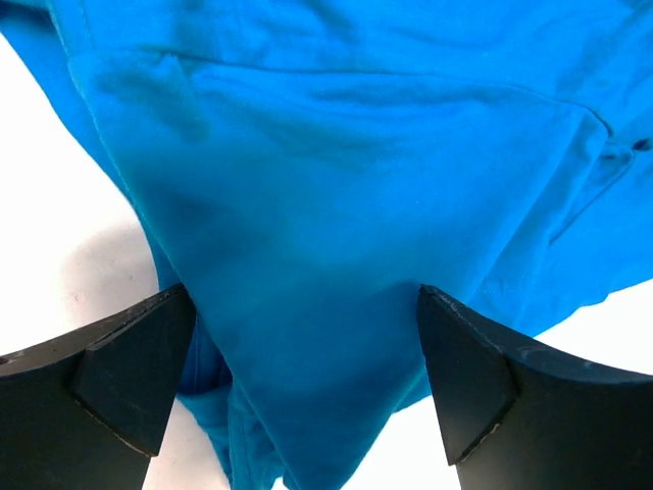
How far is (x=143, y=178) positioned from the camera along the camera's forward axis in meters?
0.122

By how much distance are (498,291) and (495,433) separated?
100 mm

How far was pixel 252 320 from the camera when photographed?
14.1cm

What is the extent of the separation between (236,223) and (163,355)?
0.047 meters

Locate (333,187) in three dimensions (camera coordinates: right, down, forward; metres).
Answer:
(0.005, -0.021, 0.140)

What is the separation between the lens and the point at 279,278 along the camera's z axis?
0.140 metres

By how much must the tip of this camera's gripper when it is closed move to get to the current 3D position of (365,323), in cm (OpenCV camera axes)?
(2.3, 1.1, 0.2)

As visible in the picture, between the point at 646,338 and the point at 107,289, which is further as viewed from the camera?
the point at 646,338

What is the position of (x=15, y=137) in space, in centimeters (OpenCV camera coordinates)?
(-9.9, -3.6, 12.9)

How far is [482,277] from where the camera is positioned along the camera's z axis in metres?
0.160

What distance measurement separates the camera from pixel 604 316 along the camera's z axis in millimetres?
221

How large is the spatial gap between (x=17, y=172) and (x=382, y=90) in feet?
0.414

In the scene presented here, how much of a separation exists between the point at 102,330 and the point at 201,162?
0.058 metres

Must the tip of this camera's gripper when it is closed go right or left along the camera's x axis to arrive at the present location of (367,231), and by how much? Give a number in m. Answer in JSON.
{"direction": "right", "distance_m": 0.023}

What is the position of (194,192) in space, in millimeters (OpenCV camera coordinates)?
(-40, -18, 128)

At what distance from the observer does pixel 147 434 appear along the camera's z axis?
0.361ft

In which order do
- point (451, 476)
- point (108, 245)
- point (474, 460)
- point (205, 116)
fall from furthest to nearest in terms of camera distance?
point (451, 476), point (108, 245), point (205, 116), point (474, 460)

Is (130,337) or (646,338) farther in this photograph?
(646,338)

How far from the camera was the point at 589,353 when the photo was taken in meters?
0.224

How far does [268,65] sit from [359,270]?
0.076 meters

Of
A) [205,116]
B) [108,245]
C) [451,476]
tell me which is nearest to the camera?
[205,116]

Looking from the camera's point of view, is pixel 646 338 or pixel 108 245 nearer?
pixel 108 245

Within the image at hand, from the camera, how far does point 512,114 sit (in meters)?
0.157

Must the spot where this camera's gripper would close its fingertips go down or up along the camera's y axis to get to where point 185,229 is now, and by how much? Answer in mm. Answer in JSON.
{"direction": "up", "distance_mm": 23}

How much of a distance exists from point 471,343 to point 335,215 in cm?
6.5

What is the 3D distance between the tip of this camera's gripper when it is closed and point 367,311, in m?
0.025

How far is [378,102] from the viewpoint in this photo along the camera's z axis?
14.0cm
